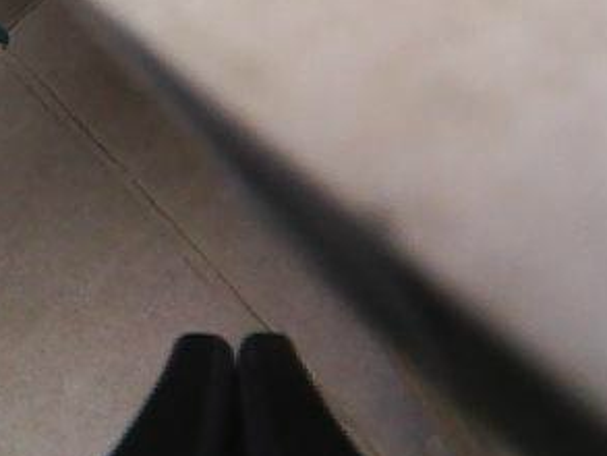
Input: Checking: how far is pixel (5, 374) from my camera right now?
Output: 0.306 m
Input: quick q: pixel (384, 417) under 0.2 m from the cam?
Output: No
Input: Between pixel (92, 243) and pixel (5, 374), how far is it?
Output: 0.046 m
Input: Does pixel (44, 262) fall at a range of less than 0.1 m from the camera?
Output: No
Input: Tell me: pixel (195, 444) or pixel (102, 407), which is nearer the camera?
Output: Pixel (195, 444)
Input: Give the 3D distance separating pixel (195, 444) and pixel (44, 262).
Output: 0.234 m
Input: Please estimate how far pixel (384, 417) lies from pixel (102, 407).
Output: 0.083 m
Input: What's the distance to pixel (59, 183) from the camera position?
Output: 0.325 m
